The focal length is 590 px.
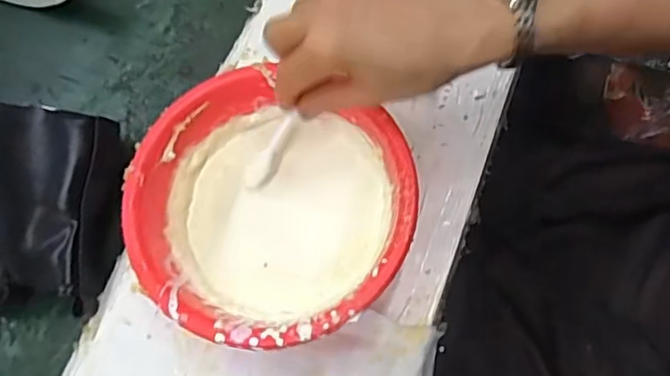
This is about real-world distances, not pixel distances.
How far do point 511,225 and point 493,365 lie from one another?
0.12 meters

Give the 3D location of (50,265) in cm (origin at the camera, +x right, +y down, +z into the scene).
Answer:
(-21.0, 5.7, 47.1)

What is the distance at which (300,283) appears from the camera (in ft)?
1.42

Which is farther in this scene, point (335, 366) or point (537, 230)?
point (537, 230)

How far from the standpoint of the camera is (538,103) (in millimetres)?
627

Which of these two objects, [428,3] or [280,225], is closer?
[428,3]

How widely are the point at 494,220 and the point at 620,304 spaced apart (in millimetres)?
146

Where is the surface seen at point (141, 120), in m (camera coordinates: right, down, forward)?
(-0.173, -0.062, 0.555)

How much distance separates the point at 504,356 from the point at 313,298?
0.559 ft

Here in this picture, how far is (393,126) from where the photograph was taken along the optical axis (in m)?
0.41

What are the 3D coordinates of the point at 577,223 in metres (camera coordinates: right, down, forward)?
(0.202, 0.030, 0.474)

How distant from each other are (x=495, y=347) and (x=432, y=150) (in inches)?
6.70

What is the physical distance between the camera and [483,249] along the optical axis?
0.52 metres

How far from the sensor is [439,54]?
1.104ft

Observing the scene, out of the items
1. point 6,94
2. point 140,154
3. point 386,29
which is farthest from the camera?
point 6,94

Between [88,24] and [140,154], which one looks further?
[88,24]

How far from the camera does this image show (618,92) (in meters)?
0.60

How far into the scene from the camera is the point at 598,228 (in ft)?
1.50

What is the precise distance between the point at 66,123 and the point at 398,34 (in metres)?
0.28

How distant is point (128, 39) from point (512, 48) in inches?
15.33

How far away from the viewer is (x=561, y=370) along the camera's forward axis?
0.43 m

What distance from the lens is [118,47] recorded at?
22.81 inches

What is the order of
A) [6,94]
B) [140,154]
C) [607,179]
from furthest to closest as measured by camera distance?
[6,94], [607,179], [140,154]
